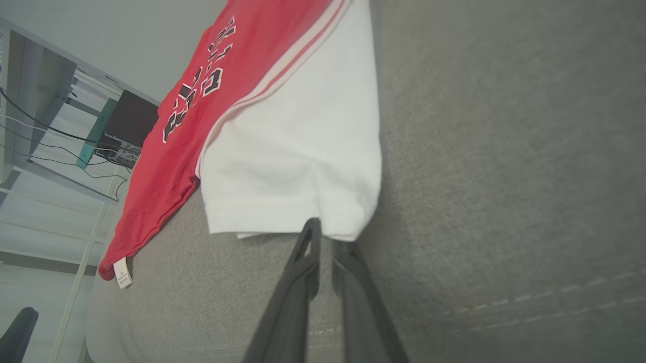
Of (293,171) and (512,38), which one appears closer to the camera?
(512,38)

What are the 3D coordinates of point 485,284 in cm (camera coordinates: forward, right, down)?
(6.9, 4.6, 3.0)

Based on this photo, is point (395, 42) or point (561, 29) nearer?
point (561, 29)

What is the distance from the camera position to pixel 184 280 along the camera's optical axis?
0.190 meters

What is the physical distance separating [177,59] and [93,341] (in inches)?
26.40

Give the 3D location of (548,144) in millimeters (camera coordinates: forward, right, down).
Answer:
(65, 61, -10)

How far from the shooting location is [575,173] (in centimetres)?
6.0

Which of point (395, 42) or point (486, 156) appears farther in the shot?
point (395, 42)

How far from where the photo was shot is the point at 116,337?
29.9 centimetres

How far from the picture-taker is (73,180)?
105.3 cm

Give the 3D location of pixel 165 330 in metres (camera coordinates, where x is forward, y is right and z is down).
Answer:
(0.203, -0.132, 0.126)

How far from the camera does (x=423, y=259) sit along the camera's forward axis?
0.082m

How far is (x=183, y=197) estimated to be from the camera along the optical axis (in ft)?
0.702

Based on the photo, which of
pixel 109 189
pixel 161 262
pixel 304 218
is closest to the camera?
pixel 304 218

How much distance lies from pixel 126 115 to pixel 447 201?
54.08 inches

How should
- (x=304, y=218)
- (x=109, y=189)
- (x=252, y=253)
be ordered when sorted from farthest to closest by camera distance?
1. (x=109, y=189)
2. (x=252, y=253)
3. (x=304, y=218)

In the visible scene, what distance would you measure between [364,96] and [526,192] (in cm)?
6.9

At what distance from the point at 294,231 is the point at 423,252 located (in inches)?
2.12

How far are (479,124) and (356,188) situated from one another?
0.151ft

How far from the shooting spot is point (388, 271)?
0.090m

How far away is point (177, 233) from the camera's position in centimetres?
21.4

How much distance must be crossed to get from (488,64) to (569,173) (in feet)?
0.140

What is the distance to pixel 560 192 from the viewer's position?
0.203 ft
